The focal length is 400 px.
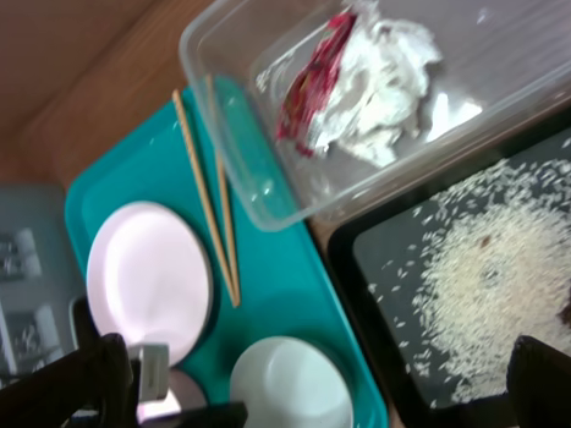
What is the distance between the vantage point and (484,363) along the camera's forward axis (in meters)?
0.309

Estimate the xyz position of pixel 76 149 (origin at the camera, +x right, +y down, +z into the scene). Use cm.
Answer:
(-27.8, -8.6, 55.2)

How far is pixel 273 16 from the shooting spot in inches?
13.79

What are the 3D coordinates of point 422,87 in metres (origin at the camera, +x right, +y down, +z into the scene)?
(0.110, -0.101, 0.309)

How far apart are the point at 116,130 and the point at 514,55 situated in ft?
1.473

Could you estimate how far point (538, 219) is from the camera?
0.291 meters

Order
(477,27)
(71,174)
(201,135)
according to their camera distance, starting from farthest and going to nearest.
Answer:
(71,174), (201,135), (477,27)

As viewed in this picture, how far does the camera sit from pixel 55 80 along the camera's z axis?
0.543 metres

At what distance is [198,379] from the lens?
0.448 metres

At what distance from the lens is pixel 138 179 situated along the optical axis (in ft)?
1.610

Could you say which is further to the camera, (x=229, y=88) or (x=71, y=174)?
(x=71, y=174)

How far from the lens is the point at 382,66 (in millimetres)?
303

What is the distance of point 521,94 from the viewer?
0.250 m

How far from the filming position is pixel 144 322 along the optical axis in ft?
1.586

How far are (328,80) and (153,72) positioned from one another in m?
0.252

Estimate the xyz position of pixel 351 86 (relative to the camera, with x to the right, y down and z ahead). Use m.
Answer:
(0.053, -0.101, 0.311)

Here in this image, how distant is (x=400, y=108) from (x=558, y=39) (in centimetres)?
13.1

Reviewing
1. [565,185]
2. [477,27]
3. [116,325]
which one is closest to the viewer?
[565,185]

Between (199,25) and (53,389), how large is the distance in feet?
1.000

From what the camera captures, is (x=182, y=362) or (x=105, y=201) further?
(x=105, y=201)

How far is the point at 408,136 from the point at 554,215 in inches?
5.09

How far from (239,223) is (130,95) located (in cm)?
22.7

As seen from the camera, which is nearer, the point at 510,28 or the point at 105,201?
the point at 510,28
